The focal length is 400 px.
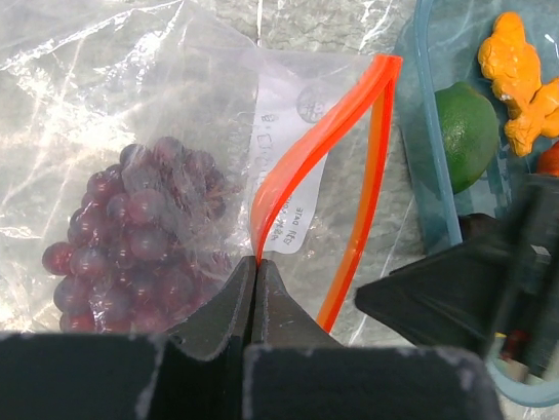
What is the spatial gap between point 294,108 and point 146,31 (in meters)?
0.123

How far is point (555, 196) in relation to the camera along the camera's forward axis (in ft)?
0.542

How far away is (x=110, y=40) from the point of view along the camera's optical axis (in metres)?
0.280

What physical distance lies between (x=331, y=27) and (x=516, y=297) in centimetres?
25.2

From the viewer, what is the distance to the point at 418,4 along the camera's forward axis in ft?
0.877

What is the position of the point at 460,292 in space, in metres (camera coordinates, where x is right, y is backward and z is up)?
(0.091, -0.200, -0.041)

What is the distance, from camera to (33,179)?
0.872ft

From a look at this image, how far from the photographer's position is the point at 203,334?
0.259 feet

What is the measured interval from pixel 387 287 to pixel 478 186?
0.707ft

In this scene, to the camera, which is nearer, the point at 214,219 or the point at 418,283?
the point at 418,283

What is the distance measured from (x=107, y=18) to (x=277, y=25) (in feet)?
0.411

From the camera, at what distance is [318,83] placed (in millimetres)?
331

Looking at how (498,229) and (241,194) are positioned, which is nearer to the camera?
(498,229)

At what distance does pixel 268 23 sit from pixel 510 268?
0.811 ft

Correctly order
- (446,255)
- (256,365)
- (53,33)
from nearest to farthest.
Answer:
1. (256,365)
2. (446,255)
3. (53,33)

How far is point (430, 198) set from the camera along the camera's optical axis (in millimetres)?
312

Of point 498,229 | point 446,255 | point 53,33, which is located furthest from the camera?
point 53,33

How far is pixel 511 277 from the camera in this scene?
178 millimetres

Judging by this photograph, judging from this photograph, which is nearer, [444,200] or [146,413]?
[146,413]

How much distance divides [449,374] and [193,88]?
11.67 inches

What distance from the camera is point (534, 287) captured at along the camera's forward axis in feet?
0.575

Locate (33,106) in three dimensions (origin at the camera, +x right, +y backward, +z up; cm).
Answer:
(-16.4, -26.5, 6.9)

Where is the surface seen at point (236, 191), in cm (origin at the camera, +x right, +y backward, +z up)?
(-3.4, -32.0, 1.4)
